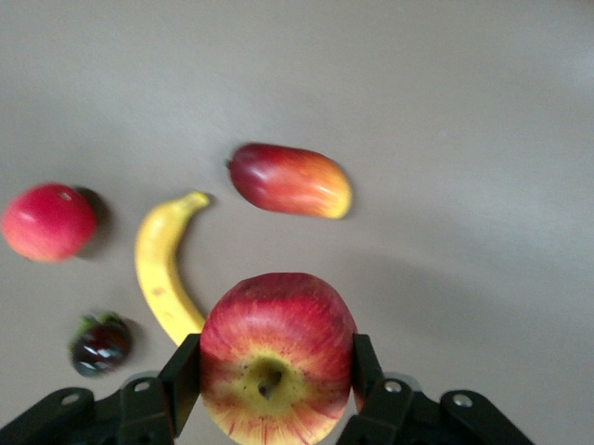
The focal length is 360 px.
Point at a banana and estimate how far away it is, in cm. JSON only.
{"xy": [161, 229], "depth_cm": 36.6}
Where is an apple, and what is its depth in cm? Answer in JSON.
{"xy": [277, 336], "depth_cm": 13.3}
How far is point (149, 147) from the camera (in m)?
0.385
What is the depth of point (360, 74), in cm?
36.2
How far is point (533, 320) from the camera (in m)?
0.388
